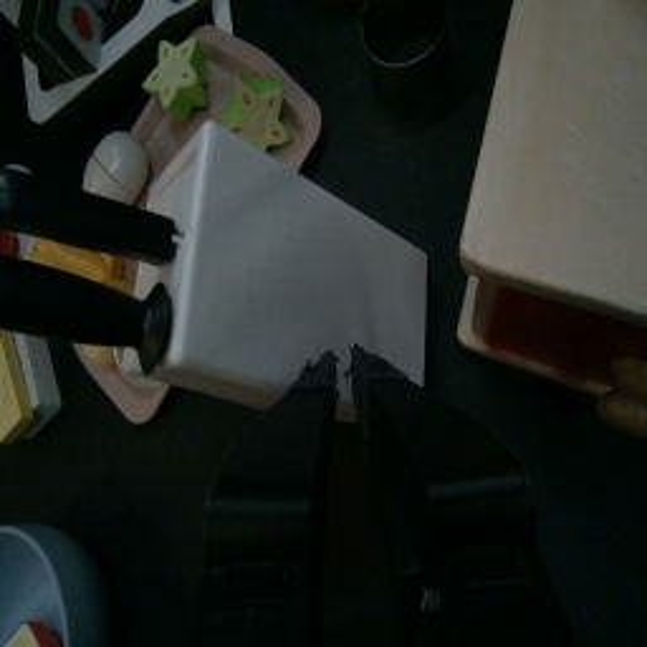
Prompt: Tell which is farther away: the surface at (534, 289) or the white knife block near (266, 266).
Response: the white knife block near (266, 266)

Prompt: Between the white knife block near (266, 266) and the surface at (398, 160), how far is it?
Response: approx. 15 cm

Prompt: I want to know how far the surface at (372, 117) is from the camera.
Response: approx. 27 cm

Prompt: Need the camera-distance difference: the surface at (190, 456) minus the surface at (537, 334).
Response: approx. 5 cm

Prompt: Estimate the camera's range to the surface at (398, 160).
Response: approx. 26 cm

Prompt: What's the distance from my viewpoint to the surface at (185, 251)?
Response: approx. 14 cm

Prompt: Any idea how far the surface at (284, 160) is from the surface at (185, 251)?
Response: approx. 16 cm

